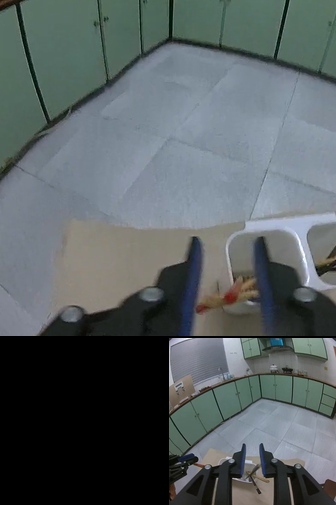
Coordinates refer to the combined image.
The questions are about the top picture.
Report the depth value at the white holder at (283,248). 23.4 centimetres
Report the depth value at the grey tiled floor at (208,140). 128.5 centimetres
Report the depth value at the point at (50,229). 99.4 centimetres
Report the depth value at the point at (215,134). 131.1 centimetres
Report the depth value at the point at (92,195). 109.8 centimetres
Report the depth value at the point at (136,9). 160.4 centimetres
